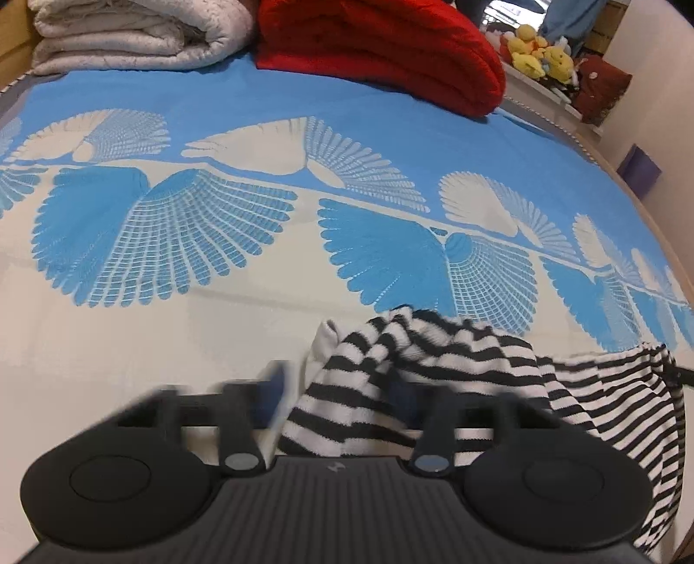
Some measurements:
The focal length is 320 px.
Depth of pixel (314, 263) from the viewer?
25.8 cm
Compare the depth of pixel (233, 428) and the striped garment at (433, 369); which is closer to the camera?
pixel (233, 428)
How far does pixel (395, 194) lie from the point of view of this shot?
34.8 cm
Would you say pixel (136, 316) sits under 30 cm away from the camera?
yes
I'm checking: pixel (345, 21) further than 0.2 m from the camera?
yes
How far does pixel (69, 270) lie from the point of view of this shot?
18.7 cm
